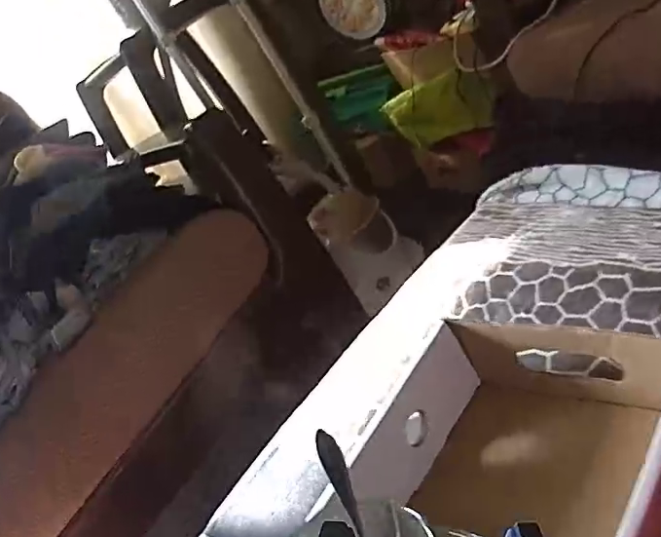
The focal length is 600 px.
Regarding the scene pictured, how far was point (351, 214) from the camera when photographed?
1.331 metres

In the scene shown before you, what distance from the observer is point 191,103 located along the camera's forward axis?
126.5cm

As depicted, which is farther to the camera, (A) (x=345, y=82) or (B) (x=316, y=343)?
(A) (x=345, y=82)

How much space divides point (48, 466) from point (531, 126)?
1.075m

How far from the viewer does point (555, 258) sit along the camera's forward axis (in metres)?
0.501

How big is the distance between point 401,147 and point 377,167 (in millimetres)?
88

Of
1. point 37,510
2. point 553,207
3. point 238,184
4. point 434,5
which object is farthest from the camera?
point 434,5

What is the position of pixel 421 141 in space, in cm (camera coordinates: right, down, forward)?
(21.5, -31.8, 146.3)

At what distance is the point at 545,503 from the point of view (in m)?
0.318

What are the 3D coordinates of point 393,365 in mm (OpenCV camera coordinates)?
(53, 81, 498)

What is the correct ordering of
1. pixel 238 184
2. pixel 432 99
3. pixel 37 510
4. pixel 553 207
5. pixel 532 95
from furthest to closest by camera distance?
1. pixel 432 99
2. pixel 532 95
3. pixel 238 184
4. pixel 37 510
5. pixel 553 207

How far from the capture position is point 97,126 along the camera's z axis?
141.5 centimetres

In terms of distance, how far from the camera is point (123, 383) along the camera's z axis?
0.886 m

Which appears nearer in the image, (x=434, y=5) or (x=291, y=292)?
(x=291, y=292)

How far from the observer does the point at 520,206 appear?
0.595 meters

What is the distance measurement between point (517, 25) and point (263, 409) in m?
0.886

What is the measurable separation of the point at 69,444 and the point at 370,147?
117.7cm

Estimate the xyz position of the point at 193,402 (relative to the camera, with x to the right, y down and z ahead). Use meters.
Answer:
(-0.225, 0.207, 0.939)

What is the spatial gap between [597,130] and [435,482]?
0.888m

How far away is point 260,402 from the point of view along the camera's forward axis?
1.032 m

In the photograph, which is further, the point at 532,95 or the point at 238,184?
the point at 532,95

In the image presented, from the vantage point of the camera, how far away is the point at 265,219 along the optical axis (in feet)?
3.380

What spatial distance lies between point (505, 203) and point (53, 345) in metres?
0.729
